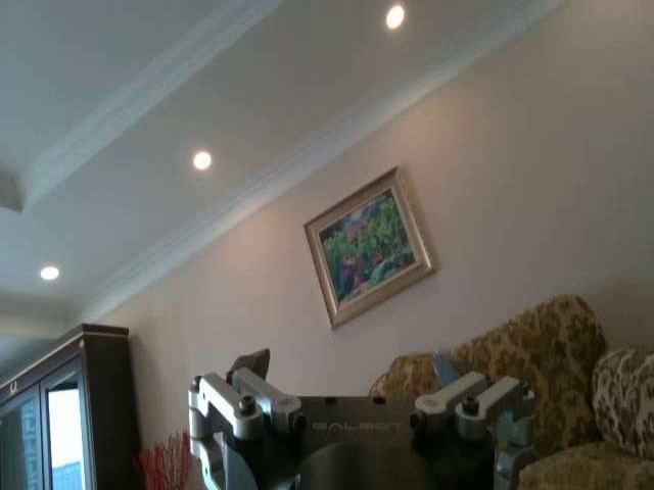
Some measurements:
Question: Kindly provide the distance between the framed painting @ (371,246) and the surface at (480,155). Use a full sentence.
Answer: The straight-line distance between the framed painting @ (371,246) and the surface at (480,155) is 0.90 m.

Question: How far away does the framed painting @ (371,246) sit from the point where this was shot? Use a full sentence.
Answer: Seen from the camera, the framed painting @ (371,246) lies at a depth of 2.44 m.

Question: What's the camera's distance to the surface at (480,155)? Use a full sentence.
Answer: The distance from the camera to the surface at (480,155) is 2.31 m.

